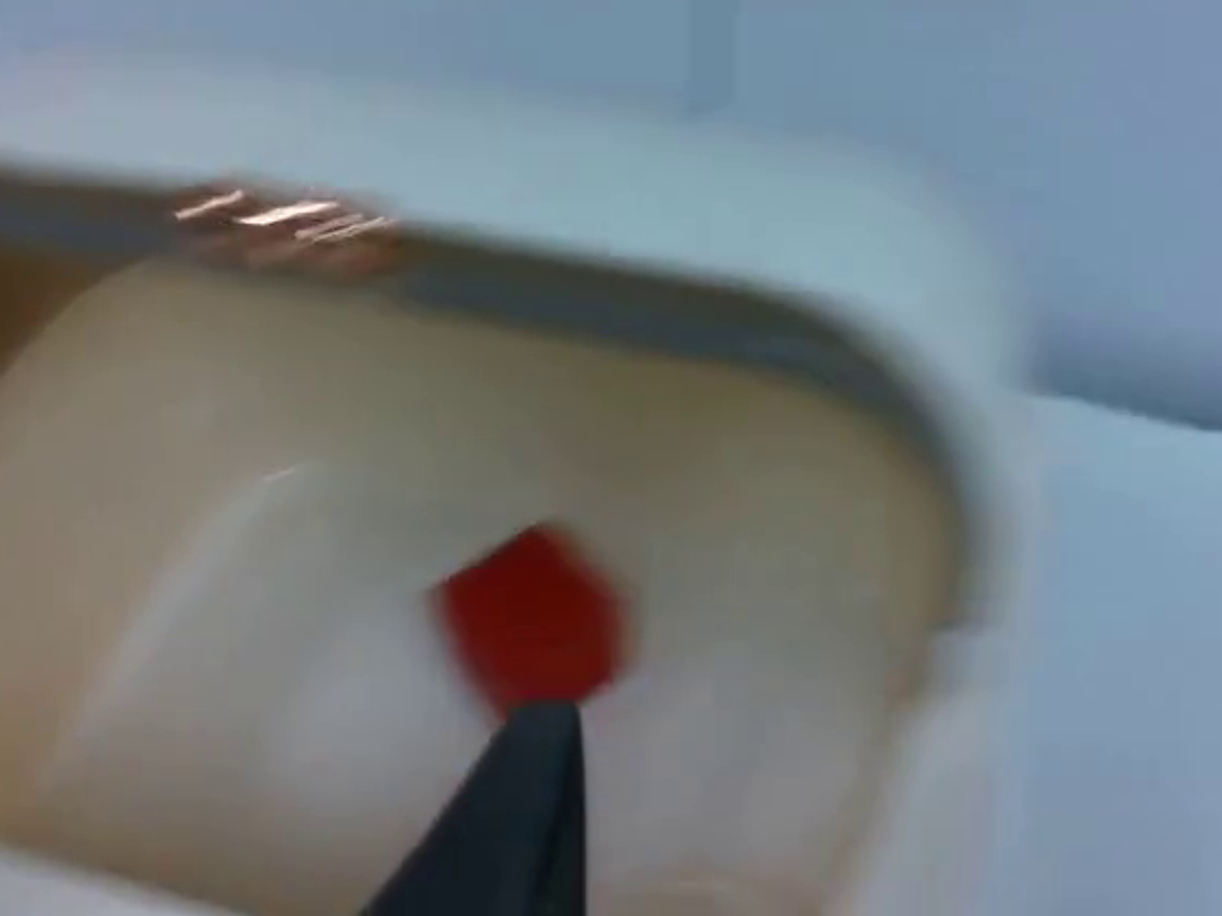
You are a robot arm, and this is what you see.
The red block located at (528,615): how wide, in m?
Around 0.06 m, I'd say.
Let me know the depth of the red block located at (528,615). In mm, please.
The red block located at (528,615) sits about 481 mm away.
